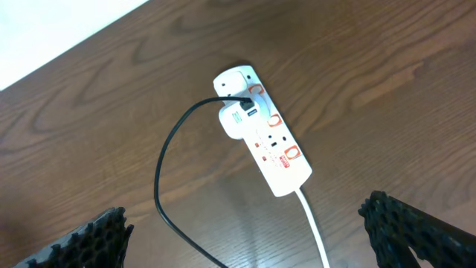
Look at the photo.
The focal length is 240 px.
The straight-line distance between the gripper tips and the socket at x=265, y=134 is 270mm.
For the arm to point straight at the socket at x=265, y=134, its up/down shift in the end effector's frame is 80mm down.
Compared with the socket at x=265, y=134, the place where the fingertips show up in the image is lower.
